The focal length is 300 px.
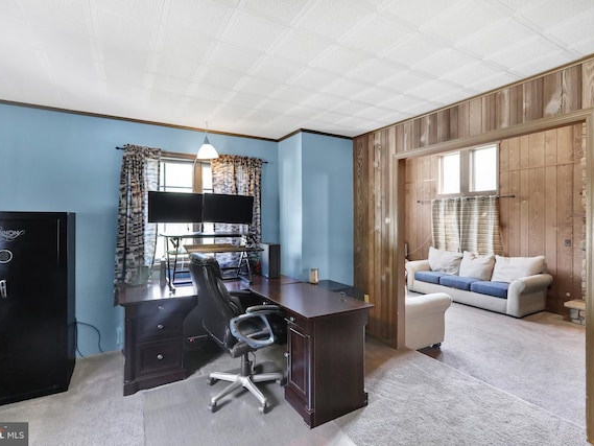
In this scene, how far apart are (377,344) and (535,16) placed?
3.24 meters

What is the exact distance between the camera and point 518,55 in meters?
2.09

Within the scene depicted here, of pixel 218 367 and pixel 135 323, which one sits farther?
pixel 218 367

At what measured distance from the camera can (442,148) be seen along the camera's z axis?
308 centimetres

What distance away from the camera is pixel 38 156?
290 cm

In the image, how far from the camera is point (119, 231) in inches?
125

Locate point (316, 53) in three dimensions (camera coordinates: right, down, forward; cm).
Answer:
(13, -115, 208)

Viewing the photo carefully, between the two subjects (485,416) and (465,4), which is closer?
(465,4)

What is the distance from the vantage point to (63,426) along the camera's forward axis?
209cm

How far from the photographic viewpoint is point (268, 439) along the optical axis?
2.02 m

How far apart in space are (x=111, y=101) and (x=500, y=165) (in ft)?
20.2

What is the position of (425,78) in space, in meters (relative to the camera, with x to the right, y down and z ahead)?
(1.02, -1.15, 2.44)

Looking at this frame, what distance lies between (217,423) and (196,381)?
648mm

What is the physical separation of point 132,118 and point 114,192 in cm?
84

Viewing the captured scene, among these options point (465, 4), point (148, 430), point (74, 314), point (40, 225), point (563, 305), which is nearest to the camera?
point (465, 4)

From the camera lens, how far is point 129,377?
2.53m

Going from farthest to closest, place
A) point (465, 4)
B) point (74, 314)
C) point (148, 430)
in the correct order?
point (74, 314)
point (148, 430)
point (465, 4)

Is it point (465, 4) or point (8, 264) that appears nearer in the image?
point (465, 4)

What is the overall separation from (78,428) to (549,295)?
6379 mm

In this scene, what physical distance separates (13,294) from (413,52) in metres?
3.50

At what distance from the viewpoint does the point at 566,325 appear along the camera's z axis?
14.5 feet

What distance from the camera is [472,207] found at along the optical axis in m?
5.99

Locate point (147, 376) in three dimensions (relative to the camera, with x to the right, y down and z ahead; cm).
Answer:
(-129, 133, 260)
